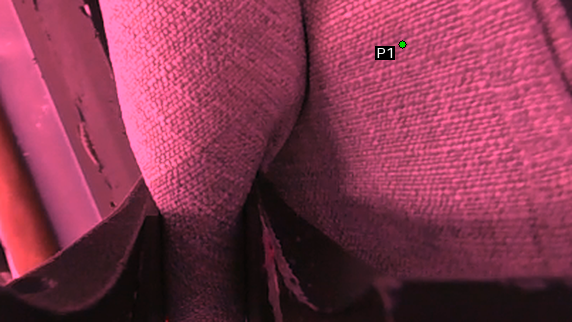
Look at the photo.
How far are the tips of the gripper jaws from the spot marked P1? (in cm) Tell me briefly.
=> Close to 7.1 cm.
